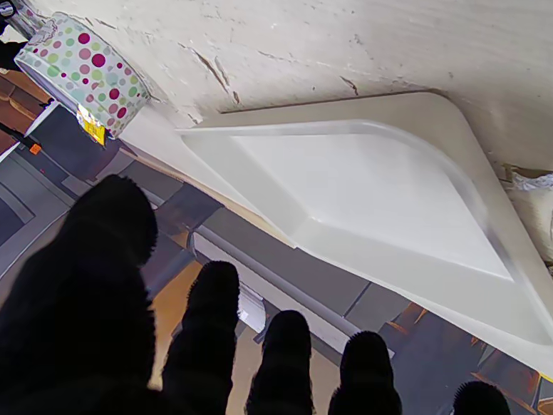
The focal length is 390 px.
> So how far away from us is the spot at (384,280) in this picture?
36.5 centimeters
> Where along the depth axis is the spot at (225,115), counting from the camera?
32.8 centimeters
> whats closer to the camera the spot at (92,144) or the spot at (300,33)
The spot at (300,33)
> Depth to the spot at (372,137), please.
24.6 centimeters
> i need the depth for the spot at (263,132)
23.8 centimeters
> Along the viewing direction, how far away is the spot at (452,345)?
50.0 centimeters
